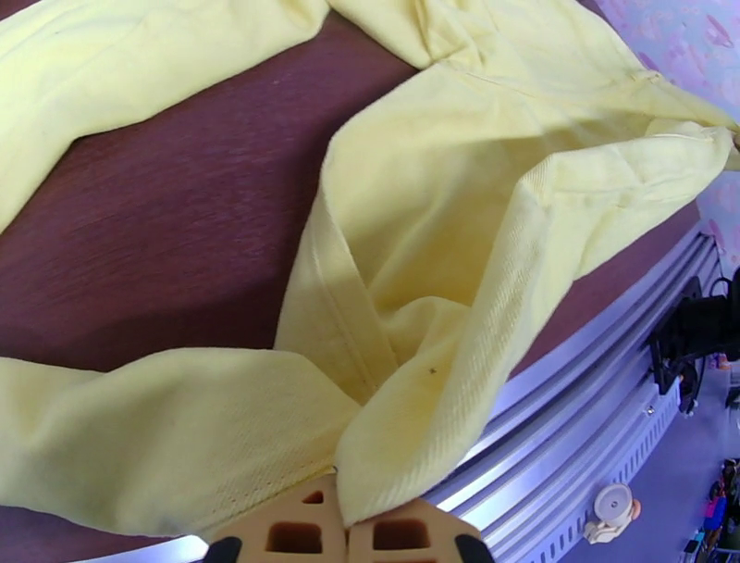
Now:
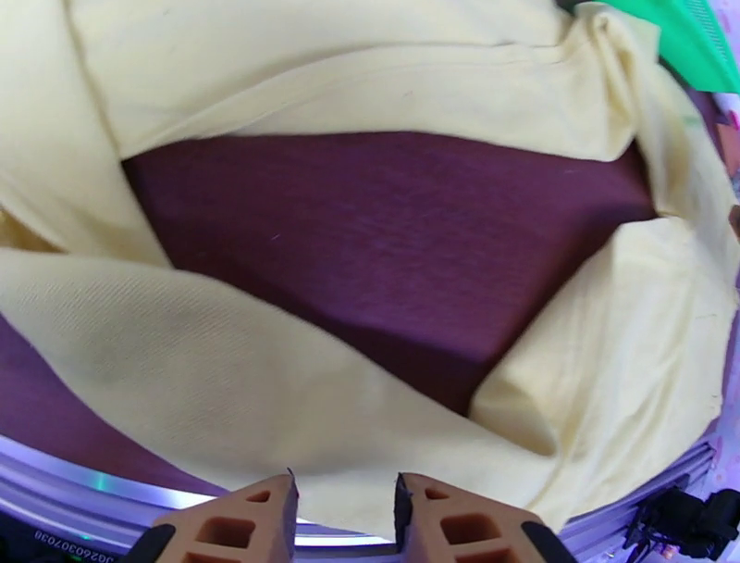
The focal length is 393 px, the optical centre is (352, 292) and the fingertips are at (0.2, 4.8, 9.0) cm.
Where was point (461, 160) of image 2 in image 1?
[136, 161]
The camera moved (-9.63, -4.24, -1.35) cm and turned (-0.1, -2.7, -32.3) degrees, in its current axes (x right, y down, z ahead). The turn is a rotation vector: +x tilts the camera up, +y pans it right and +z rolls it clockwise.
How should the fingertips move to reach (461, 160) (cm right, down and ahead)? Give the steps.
In image 1: (136, 161)
Lens distortion: too large to triangulate
Depth by eye ~ 17.2 cm
Right of the camera ~ 5.1 cm
Down from the camera ~ -6.2 cm
Offset = (right, down, depth) - fingertips = (5.1, -6.2, 17.2) - (0.2, 4.8, 9.0) = (4.9, -11.0, 8.2) cm
If I closed now, would that point be between the fingertips? no
